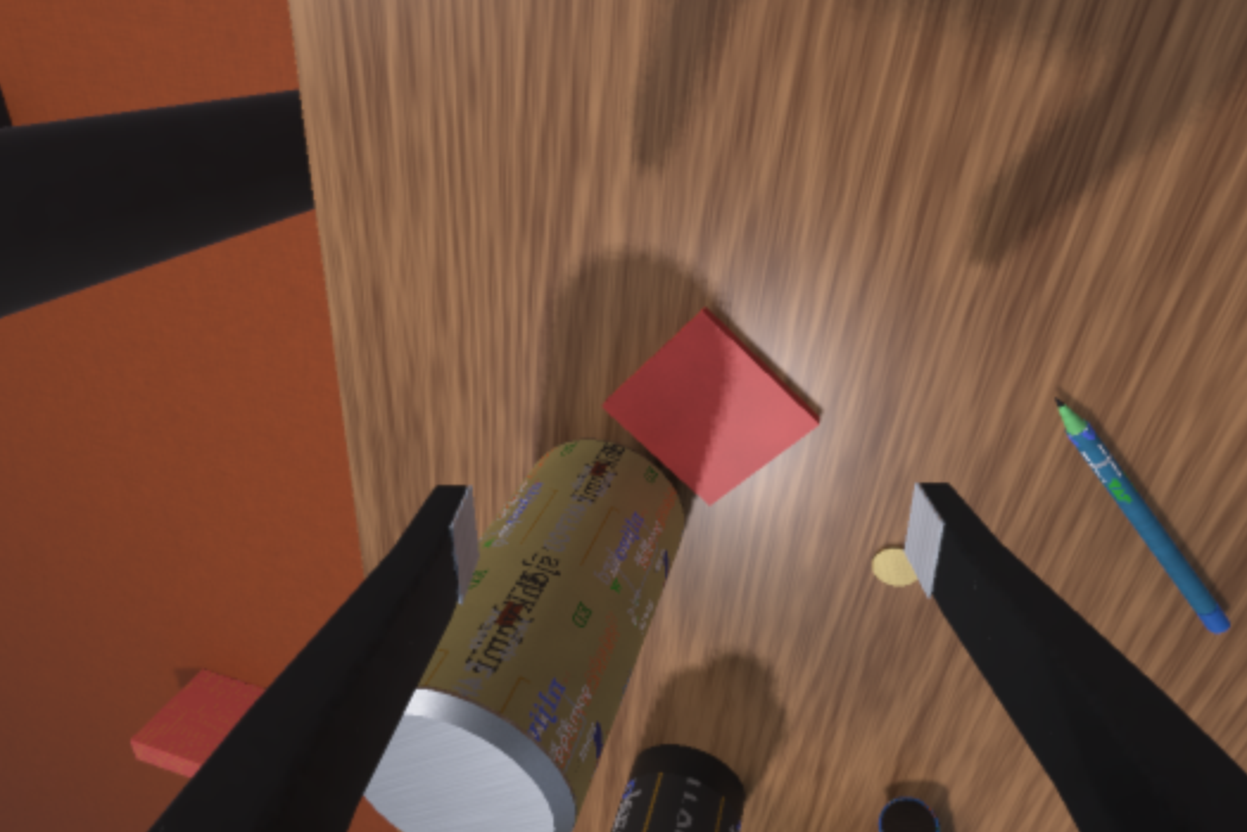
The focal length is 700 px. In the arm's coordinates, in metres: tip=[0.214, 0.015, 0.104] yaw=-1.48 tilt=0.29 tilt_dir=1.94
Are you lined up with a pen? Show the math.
Pen: at (1143, 519)
Going straight down, the gripper lands at: (756, 353)
Offset right in the picture: about 0.130 m
Offset up in the picture: about -0.038 m
Picture right, in the arm's axes = (cos(yaw), sin(yaw)) = (cos(-1.48), sin(-1.48)) = (0.091, -0.996)
Picture up, in the arm's axes = (-sin(yaw), cos(yaw)) = (0.996, 0.091)
Move = offset right * picture right + offset up * picture up = 0.130 * (0.091, -0.996) + (-0.038) * (0.996, 0.091) = (-0.026, -0.133) m
Goal = tip + move = (0.214, 0.015) + (-0.026, -0.133) = (0.188, -0.118) m
Length of the move = sqrt((-0.026)^2 + (-0.133)^2) = 0.136 m
Lined up (within 0.02 m)? 0.136 >= 0.02, so no
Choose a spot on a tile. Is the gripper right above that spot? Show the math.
Tile: at (711, 407)
Going straight down, the gripper lands at: (756, 353)
Offset right in the picture: about -0.014 m
Offset up in the picture: about -0.021 m
Picture right, in the arm's axes = (cos(yaw), sin(yaw)) = (cos(-1.48), sin(-1.48)) = (0.091, -0.996)
Picture up, in the arm's axes = (-sin(yaw), cos(yaw)) = (0.996, 0.091)
Move = offset right * picture right + offset up * picture up = -0.014 * (0.091, -0.996) + (-0.021) * (0.996, 0.091) = (-0.022, 0.012) m
Goal = tip + move = (0.214, 0.015) + (-0.022, 0.012) = (0.192, 0.027) m
Length of the move = sqrt((-0.022)^2 + 0.012^2) = 0.025 m
Lined up (within 0.02 m)? 0.025 >= 0.02, so no
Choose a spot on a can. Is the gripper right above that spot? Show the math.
Can: at (535, 657)
Going straight down, the gripper lands at: (756, 353)
Offset right in the picture: about -0.039 m
Offset up in the picture: about -0.047 m
Picture right, in the arm's axes = (cos(yaw), sin(yaw)) = (cos(-1.48), sin(-1.48)) = (0.091, -0.996)
Picture up, in the arm's axes = (-sin(yaw), cos(yaw)) = (0.996, 0.091)
Move = offset right * picture right + offset up * picture up = -0.039 * (0.091, -0.996) + (-0.047) * (0.996, 0.091) = (-0.050, 0.035) m
Goal = tip + move = (0.214, 0.015) + (-0.050, 0.035) = (0.164, 0.050) m
Length of the move = sqrt((-0.050)^2 + 0.035^2) = 0.061 m
Lined up (within 0.02 m)? 0.061 >= 0.02, so no
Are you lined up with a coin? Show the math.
Coin: at (891, 566)
Going straight down, the gripper lands at: (756, 353)
Offset right in the picture: about 0.057 m
Offset up in the picture: about -0.080 m
Picture right, in the arm's axes = (cos(yaw), sin(yaw)) = (cos(-1.48), sin(-1.48)) = (0.091, -0.996)
Picture up, in the arm's axes = (-sin(yaw), cos(yaw)) = (0.996, 0.091)
Move = offset right * picture right + offset up * picture up = 0.057 * (0.091, -0.996) + (-0.080) * (0.996, 0.091) = (-0.074, -0.064) m
Goal = tip + move = (0.214, 0.015) + (-0.074, -0.064) = (0.140, -0.049) m
Length of the move = sqrt((-0.074)^2 + (-0.064)^2) = 0.098 m
Lined up (within 0.02 m)? 0.098 >= 0.02, so no
